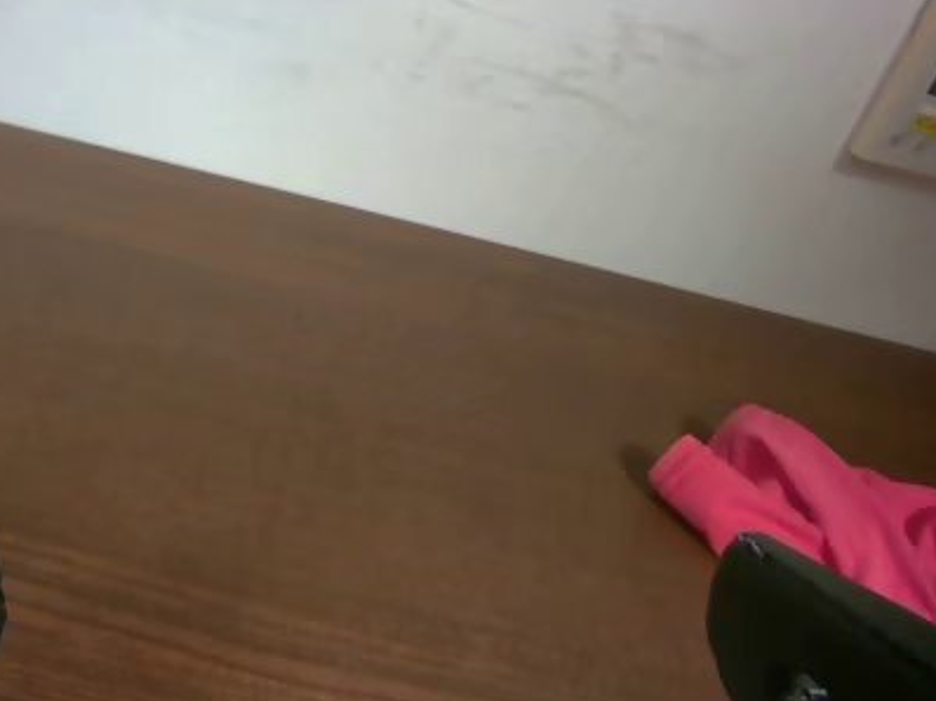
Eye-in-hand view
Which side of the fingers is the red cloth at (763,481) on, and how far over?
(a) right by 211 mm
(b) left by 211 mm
(a) right by 211 mm
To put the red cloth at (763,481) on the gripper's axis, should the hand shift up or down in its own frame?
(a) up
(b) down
(b) down
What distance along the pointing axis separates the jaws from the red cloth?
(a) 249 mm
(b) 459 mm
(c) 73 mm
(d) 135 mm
(a) 249 mm
